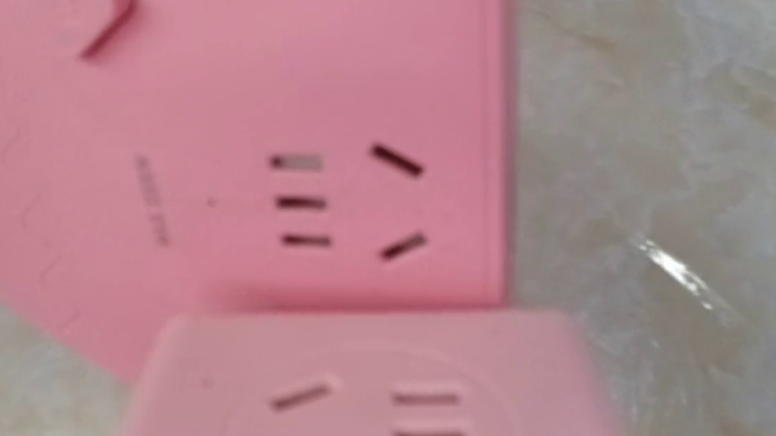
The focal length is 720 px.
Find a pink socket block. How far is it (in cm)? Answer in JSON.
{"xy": [480, 408], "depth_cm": 7.6}
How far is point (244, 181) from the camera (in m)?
0.10
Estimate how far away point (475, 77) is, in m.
0.09
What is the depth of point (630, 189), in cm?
28.0
